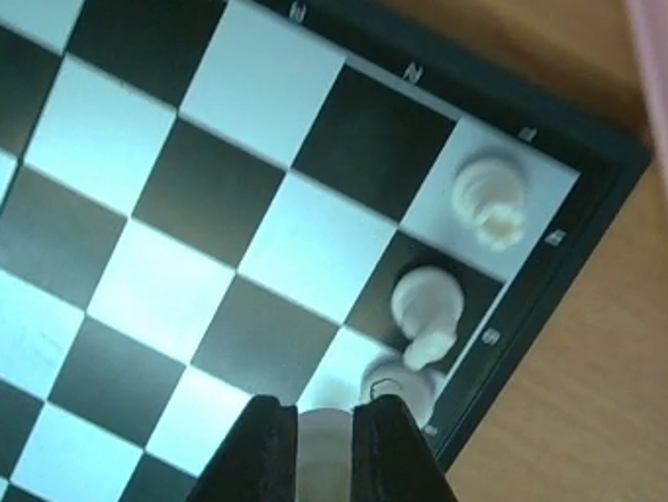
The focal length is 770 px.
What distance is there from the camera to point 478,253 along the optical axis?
199 millimetres

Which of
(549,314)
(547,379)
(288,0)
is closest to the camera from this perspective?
(288,0)

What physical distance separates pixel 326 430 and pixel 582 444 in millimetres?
160

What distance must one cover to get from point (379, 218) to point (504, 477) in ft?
0.319

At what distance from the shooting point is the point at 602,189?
19.1 cm

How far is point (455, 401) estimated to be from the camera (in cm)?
21.5

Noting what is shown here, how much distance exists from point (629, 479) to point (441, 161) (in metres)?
0.119

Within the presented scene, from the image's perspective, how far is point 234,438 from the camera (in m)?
0.081

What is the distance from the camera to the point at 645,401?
9.01 inches

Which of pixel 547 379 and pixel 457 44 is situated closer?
pixel 457 44

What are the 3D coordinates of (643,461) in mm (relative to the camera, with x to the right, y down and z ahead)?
(92, 62, 236)

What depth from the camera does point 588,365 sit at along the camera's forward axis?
22.6cm

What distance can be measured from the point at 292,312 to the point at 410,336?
0.033m

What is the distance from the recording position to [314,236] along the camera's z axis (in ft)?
0.657

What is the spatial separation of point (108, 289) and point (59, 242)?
0.018 meters

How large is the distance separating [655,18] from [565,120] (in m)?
0.035

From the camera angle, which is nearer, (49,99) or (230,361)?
(49,99)

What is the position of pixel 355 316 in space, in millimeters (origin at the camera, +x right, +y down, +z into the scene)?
(6, 17, 208)

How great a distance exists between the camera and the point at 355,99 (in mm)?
187

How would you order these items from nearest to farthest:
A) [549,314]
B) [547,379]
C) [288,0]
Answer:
[288,0] → [549,314] → [547,379]

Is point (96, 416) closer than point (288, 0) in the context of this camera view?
No

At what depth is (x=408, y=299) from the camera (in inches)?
7.78

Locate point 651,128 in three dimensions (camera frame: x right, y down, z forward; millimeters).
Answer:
(83, -32, 199)
